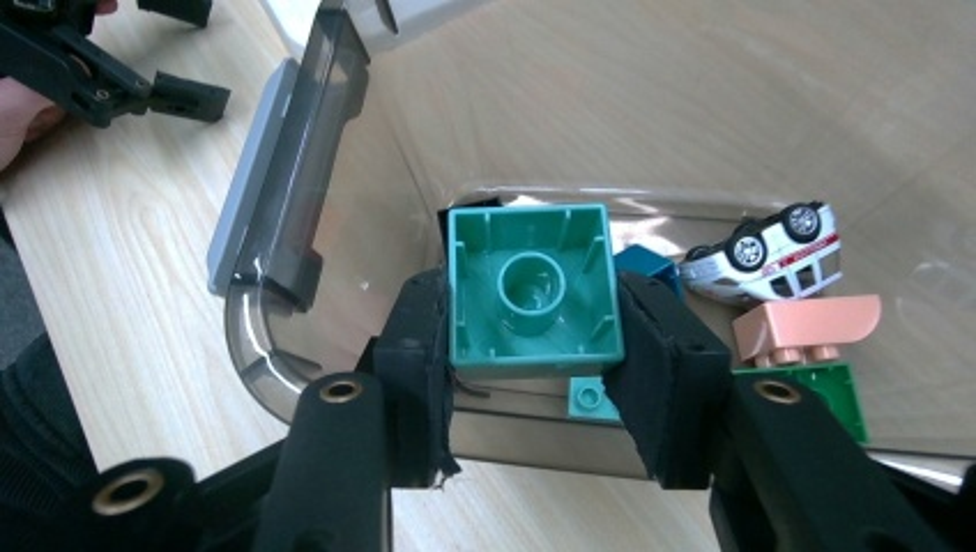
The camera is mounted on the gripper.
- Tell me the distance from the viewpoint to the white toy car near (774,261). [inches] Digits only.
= 8.1
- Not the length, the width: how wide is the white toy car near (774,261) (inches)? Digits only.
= 1.4
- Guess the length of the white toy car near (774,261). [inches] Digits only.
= 2.5
